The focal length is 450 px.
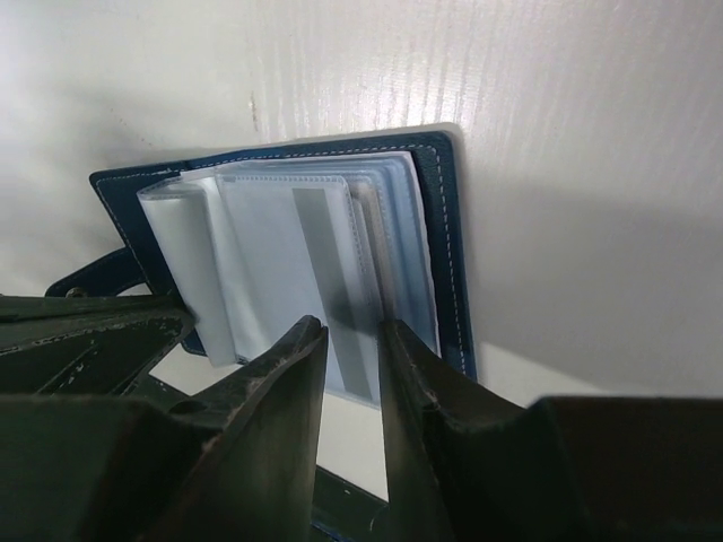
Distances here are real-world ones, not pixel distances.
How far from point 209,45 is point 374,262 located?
8.7 cm

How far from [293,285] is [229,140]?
56 millimetres

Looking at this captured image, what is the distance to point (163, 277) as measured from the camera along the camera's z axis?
204 mm

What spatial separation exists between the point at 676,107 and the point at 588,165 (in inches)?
0.83

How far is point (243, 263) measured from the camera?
6.80 inches

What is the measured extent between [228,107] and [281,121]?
0.021 meters

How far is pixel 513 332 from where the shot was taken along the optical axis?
0.147m

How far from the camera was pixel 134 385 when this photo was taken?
0.184 metres

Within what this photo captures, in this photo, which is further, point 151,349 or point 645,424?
point 151,349

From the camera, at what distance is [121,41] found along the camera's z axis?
0.156m

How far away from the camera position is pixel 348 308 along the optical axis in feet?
0.505

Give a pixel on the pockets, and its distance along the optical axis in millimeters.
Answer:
[282,265], 160 millimeters

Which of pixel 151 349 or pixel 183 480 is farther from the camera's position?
pixel 151 349

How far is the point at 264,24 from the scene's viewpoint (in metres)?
0.129

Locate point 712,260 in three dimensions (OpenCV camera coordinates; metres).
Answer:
(0.090, -0.003, 0.110)

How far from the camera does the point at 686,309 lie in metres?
0.119

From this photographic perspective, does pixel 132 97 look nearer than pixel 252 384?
No

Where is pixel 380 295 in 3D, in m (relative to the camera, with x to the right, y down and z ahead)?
(0.008, 0.008, 0.147)
